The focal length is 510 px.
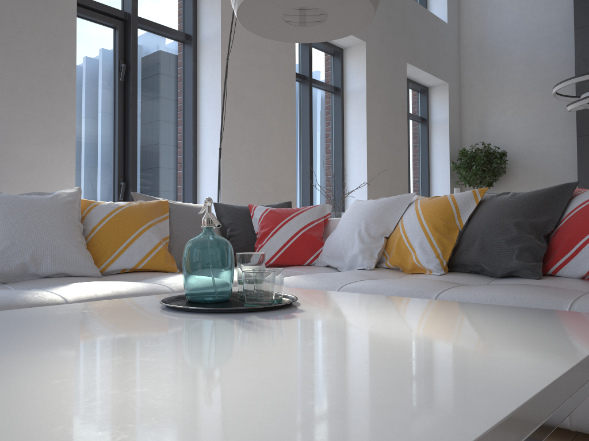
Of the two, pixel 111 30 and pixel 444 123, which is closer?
pixel 111 30

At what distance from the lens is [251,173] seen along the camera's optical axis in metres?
4.77

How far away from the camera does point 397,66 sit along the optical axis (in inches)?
268

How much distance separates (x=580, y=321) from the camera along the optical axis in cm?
96

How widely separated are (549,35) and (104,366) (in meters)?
8.37

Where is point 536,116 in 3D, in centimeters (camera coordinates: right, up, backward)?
(357, 154, -753)

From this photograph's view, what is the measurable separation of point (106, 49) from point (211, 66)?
90cm

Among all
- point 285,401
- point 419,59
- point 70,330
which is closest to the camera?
point 285,401

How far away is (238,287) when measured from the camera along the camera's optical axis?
1.32 meters

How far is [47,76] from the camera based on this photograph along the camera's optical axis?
340cm

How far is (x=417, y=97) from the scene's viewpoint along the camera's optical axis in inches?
322

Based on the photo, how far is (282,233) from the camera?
9.77ft

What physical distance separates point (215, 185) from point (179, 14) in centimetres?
167

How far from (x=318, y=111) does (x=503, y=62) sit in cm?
349

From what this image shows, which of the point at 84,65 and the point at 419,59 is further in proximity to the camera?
the point at 419,59

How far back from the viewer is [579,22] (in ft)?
22.6

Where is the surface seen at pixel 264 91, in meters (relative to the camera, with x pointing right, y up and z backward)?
(-0.29, 1.25, -4.93)

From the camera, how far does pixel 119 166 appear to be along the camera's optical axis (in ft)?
13.9

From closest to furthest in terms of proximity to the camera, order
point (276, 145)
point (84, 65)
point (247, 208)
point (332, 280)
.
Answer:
point (332, 280)
point (247, 208)
point (84, 65)
point (276, 145)

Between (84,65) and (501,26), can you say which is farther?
(501,26)

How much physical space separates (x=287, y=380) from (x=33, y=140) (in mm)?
3305

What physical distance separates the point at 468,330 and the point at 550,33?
313 inches

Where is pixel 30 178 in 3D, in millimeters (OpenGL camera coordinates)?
(-1709, 270, -3306)
